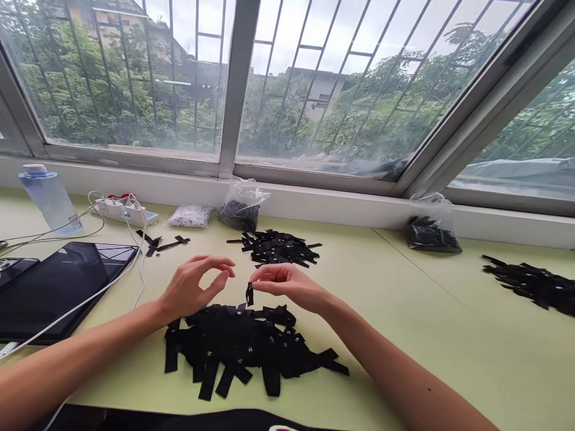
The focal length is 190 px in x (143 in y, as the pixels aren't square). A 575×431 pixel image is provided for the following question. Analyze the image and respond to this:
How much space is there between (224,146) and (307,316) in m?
0.62

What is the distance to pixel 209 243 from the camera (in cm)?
47.9

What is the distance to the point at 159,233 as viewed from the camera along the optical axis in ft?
1.48

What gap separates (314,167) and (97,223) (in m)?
0.89

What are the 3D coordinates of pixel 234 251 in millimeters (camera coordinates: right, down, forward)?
(-135, 126, 473)

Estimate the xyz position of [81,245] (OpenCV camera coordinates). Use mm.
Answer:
(-571, 116, 403)

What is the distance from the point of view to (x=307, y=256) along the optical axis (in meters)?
0.54

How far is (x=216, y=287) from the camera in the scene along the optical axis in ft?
0.86

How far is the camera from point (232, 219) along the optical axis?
52.1 centimetres

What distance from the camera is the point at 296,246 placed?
54.0 cm

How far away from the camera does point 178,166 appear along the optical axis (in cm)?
62.5

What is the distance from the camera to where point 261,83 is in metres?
4.86

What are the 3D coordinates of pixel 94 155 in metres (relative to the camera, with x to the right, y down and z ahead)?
(-0.691, -0.288, 0.521)

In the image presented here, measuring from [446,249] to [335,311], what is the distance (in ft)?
2.02

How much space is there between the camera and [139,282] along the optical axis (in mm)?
310
